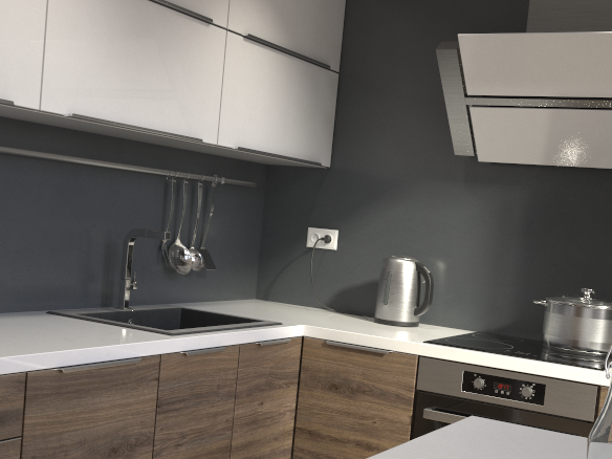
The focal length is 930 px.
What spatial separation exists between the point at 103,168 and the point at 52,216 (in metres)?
0.28

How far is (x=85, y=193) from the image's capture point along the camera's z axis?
3165 millimetres

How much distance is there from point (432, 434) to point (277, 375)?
1.50 m

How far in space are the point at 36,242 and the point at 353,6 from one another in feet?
5.67

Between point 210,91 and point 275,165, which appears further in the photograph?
point 275,165

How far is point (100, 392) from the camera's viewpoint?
242cm

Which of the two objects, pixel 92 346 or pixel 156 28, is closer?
pixel 92 346

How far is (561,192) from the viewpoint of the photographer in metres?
3.48

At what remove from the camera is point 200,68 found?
10.3 ft

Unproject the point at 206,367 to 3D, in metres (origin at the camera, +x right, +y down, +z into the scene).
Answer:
(-0.30, 0.42, 2.82)

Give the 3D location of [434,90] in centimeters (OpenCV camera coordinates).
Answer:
(51, -55, 375)

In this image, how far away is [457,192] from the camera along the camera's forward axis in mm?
3681

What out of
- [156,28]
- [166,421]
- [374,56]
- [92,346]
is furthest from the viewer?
[374,56]

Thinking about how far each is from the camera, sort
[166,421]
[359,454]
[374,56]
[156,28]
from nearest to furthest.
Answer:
1. [166,421]
2. [156,28]
3. [359,454]
4. [374,56]

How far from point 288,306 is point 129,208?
903 mm

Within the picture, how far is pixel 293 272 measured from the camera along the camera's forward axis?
4.04 meters

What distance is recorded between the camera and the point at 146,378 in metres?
2.57

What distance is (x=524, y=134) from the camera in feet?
11.2

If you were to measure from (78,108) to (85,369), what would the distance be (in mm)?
770

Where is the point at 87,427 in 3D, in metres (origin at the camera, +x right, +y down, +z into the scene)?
(-0.57, 0.51, 2.39)

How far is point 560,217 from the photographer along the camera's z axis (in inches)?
137

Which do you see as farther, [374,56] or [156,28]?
[374,56]

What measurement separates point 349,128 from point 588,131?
3.43 ft
